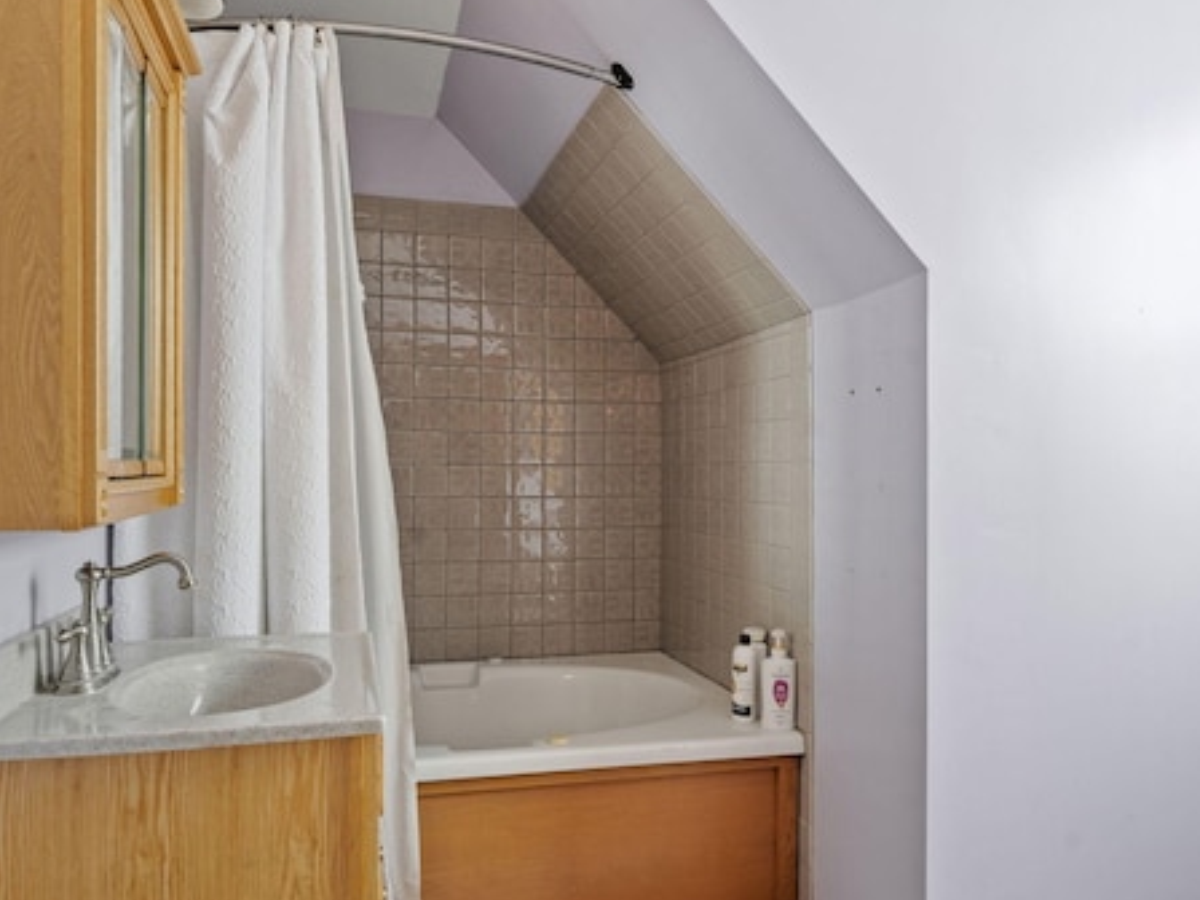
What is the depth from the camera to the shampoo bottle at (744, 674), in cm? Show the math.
Opposite edges: (749, 626), (740, 721)
Actual span across the view ≈ 24.7 cm
Apparent span = √((749 - 740)² + (721 - 626)²) = 95 px
Focal length ≈ 950 px
Depth = focal length × actual span / apparent span = 950 × 24.7 / 95 = 247.0 cm
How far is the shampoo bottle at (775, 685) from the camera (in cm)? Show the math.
Opposite edges: (778, 628), (778, 730)
Actual span across the view ≈ 25.4 cm
Apparent span = 730 - 628 = 102 px
Depth = focal length × actual span / apparent span = 950 × 25.4 / 102 = 236.6 cm
